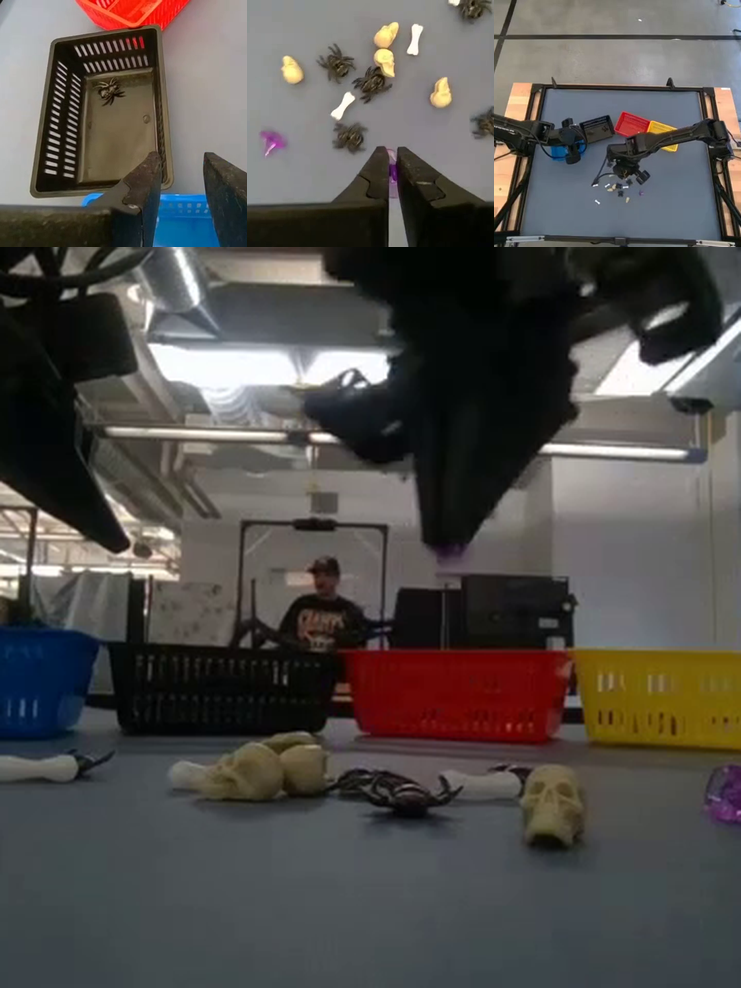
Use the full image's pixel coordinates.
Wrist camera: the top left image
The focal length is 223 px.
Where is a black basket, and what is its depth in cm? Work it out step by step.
Location: (57, 148)
Edges: (40, 116), (166, 106)
Apparent size = sqrt((166 - 40)^2 + (116 - 106)^2) = 126 px
True size ≈ 11.2 cm
Distance from the camera = focal length * true size / apparent size = 223 * 11.2 / 126 = 19.8 cm
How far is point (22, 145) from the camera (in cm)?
25.0
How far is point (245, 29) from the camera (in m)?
0.266
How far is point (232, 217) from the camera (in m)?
0.071
